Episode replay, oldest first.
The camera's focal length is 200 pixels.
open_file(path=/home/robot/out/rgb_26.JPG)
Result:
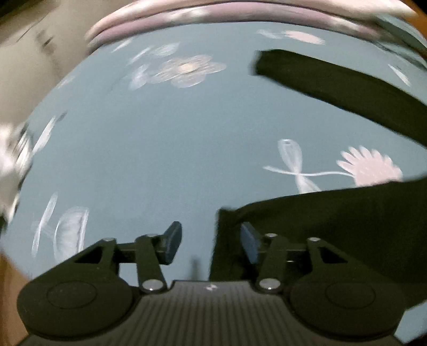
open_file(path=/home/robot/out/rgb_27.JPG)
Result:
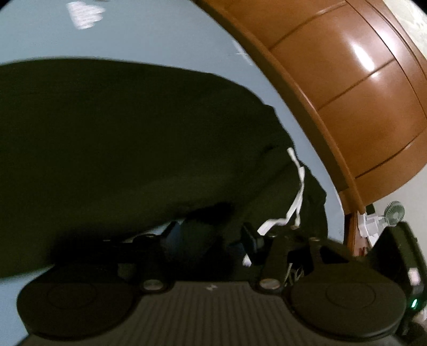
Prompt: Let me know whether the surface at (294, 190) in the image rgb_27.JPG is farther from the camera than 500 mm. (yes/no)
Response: No

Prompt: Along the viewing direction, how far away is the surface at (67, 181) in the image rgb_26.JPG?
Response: Approximately 301 mm.

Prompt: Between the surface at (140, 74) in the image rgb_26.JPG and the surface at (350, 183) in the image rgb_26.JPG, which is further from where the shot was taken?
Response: The surface at (140, 74) in the image rgb_26.JPG lies farther out.

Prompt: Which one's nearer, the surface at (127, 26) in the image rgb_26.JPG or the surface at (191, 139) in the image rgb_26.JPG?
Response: I'd say the surface at (191, 139) in the image rgb_26.JPG.

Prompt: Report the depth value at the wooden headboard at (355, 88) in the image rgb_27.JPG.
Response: Its depth is about 441 mm.

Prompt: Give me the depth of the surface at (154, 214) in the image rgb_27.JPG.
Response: Estimated at 154 mm.

